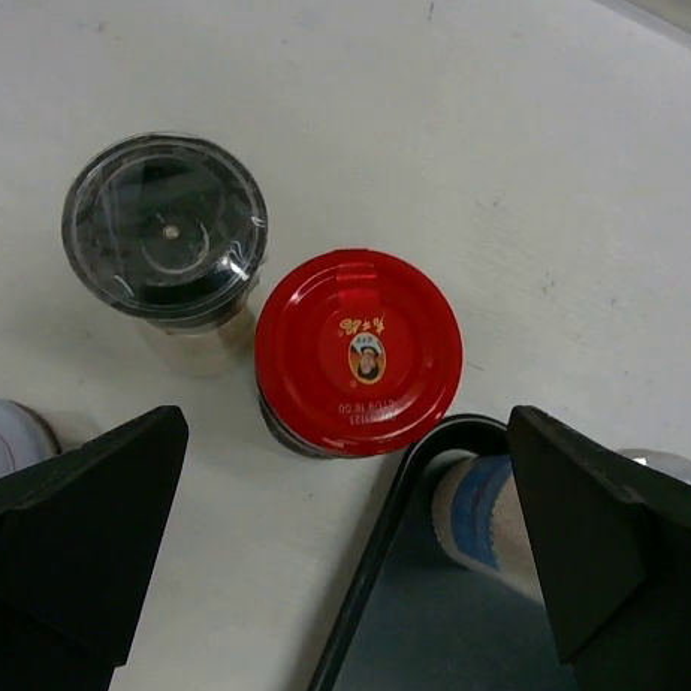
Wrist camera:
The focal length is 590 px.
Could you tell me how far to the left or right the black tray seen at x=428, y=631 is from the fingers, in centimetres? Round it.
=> My estimate is 4 centimetres to the right.
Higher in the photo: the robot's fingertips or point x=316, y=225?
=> In the photo, point x=316, y=225 appears higher than the robot's fingertips.
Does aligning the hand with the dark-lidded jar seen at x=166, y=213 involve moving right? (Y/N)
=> N
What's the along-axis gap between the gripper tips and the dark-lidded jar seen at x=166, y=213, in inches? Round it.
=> Approx. 3 inches.
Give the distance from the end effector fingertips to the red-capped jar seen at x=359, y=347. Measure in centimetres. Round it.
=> Around 4 centimetres, I'd say.
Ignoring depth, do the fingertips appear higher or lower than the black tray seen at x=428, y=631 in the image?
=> In the image, the fingertips appear higher than the black tray seen at x=428, y=631.
